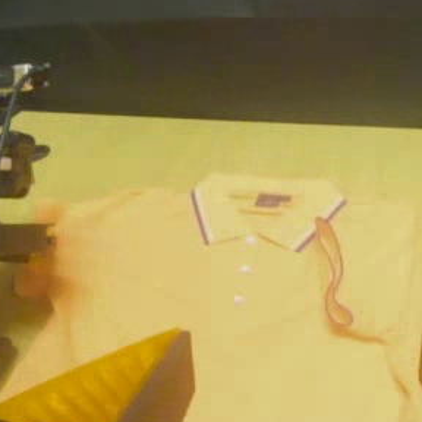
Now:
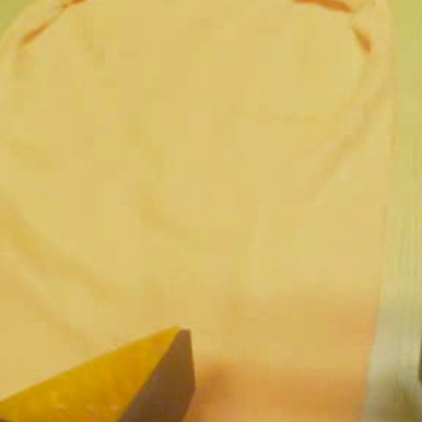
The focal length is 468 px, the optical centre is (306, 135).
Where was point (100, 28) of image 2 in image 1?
hidden
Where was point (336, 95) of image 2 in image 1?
out of view
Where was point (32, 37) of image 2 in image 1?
[69, 349]
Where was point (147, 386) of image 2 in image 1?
on the gripper
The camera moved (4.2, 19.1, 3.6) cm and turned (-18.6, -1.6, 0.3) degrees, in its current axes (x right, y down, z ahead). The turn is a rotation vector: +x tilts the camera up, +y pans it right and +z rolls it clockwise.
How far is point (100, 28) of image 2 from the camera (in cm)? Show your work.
In image 1: hidden, so can't triangulate
Estimated depth: about 35.5 cm
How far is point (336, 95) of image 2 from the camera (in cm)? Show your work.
In image 1: out of view, so can't triangulate
Estimated depth: about 29.1 cm
